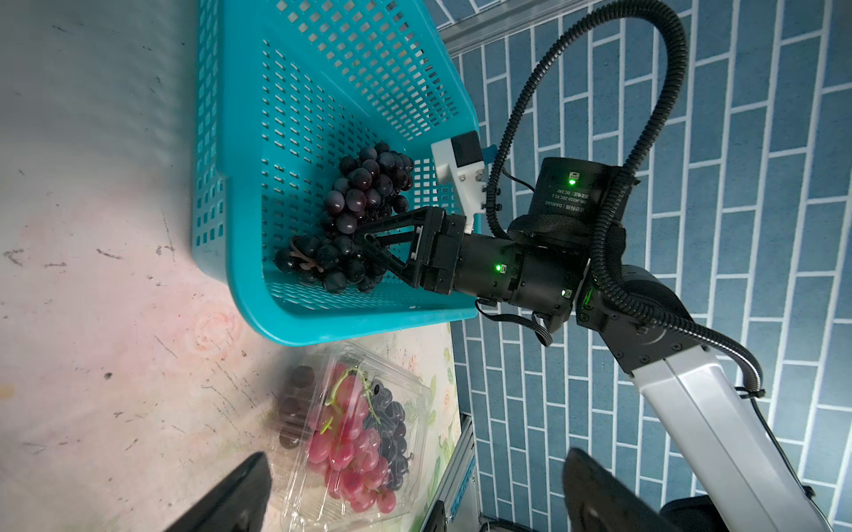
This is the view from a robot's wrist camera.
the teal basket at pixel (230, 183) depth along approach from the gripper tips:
0.054 m
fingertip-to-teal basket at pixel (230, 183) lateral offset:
0.070 m to the left
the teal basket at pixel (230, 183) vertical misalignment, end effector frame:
0.069 m up
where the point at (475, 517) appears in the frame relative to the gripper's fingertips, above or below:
below
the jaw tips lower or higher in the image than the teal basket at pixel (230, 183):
lower
